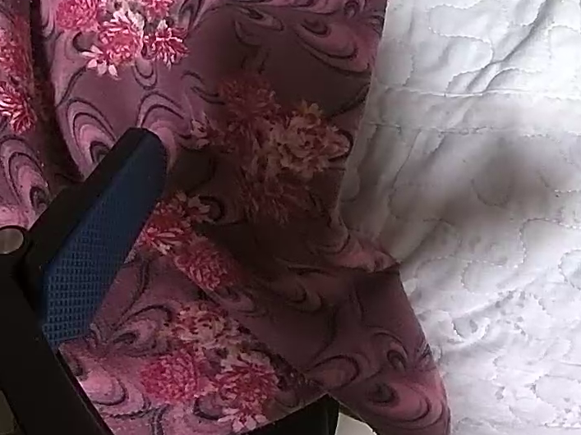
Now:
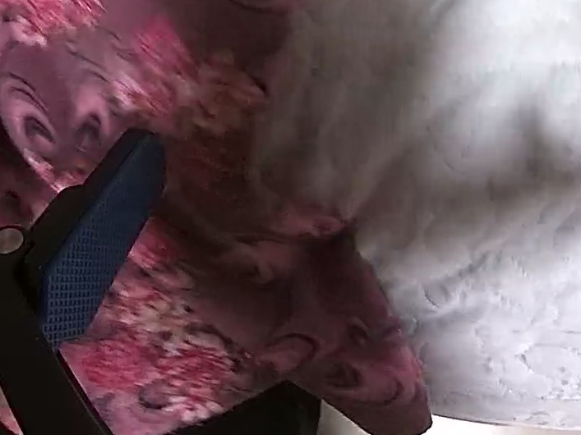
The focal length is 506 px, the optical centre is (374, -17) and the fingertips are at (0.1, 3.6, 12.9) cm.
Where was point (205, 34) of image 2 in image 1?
[294, 86]
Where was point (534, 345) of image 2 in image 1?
[544, 376]
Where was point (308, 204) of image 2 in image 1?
[366, 242]
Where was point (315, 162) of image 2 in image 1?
[374, 206]
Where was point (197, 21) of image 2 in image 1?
[286, 74]
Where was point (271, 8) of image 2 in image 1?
[355, 70]
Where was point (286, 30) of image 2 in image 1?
[366, 90]
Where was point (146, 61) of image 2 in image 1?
[230, 104]
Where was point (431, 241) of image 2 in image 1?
[467, 280]
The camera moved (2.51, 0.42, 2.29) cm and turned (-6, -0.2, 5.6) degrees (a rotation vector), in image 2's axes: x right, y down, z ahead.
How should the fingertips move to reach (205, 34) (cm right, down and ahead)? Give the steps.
Match in image 1: (294, 86)
Lens distortion: small
Without the rotation = (294, 86) rotated by (6, 0.2, -5.6) degrees = (305, 39)
Disparity in x = 305 − 205 = 100 px
Pixels from centre = 305 − 374 = -69 px
Depth = (focal length × move right − pixels from centre × move ahead) ÷ disparity = (506 × 2.51 − (-69) × 2.29) ÷ 100 = (1270.06 − (-158.01)) ÷ 100 = 1428.07 ÷ 100 = 14.3 cm
Right of the camera ≈ -5.0 cm
Down from the camera ≈ 1.5 cm
From the fingertips = (right, down, depth) − fingertips = (-5.0, 1.5, 14.3) − (0.1, 3.6, 12.9) = (-5.1, -2.1, 1.4) cm
Is that point where the fingertips would close? no
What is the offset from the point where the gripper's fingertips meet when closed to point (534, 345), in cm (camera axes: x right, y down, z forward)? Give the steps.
Match in image 1: (544, 376)
Lens distortion: too large to triangulate
Estimated depth ≈ 13.5 cm
Right of the camera ≈ 5.5 cm
Down from the camera ≈ 12.5 cm
From the fingertips = (right, down, depth) − fingertips = (5.5, 12.5, 13.5) − (0.1, 3.6, 12.9) = (5.4, 8.9, 0.6) cm
Is that point where the fingertips would close? no
